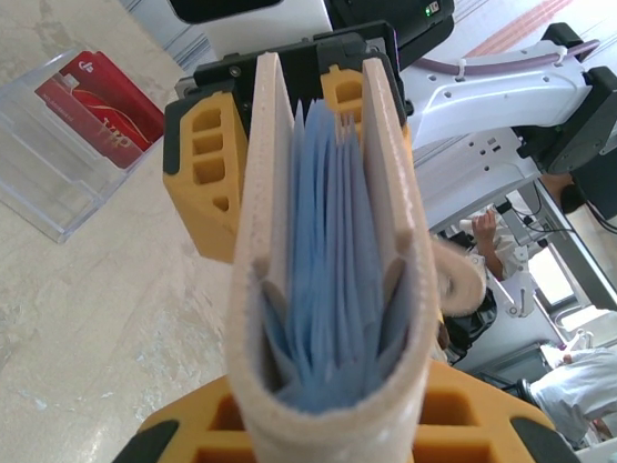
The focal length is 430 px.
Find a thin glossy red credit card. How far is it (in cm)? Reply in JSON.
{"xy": [90, 94], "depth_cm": 36.3}
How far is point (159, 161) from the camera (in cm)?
49.5
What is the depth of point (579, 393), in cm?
226.8
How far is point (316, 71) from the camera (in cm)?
17.5
